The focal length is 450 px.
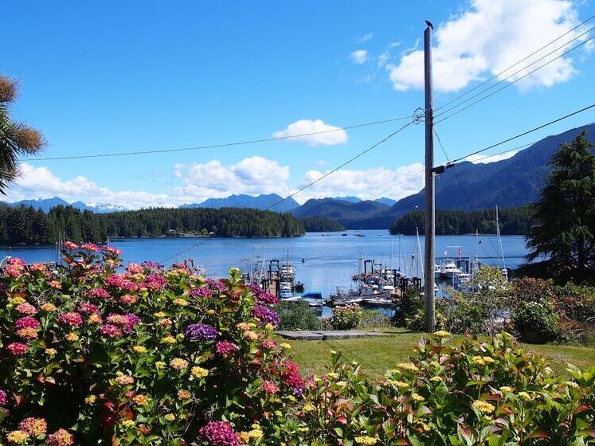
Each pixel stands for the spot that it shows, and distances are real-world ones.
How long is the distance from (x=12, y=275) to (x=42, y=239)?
230 ft

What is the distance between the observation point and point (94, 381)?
2297 mm

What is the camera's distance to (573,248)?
2508 cm

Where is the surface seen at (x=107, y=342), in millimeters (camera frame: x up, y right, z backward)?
(-605, -960, -2243)

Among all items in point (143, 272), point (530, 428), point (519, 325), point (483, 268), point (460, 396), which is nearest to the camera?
point (530, 428)

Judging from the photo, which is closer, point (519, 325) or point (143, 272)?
point (143, 272)

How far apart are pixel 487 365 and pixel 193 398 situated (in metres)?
1.54

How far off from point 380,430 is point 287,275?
201 feet

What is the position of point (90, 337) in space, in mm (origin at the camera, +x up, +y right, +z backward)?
(-593, -1073, -2303)

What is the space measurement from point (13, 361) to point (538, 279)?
1392cm

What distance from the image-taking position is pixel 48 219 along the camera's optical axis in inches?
2399

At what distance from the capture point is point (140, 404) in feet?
6.84

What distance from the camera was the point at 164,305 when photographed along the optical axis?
2688mm

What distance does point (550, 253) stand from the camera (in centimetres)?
2649

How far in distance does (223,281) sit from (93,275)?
0.83 meters

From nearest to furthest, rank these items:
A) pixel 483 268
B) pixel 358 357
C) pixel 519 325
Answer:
1. pixel 358 357
2. pixel 519 325
3. pixel 483 268

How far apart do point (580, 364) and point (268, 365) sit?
21.8 feet

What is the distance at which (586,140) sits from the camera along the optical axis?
83.0ft

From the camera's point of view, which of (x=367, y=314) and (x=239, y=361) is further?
(x=367, y=314)

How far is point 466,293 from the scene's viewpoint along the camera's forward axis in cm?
1124

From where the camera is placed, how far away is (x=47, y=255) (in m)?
71.4

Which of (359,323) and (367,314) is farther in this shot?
(367,314)

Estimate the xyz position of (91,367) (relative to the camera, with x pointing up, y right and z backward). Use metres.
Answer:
(-0.73, -1.04, -2.24)
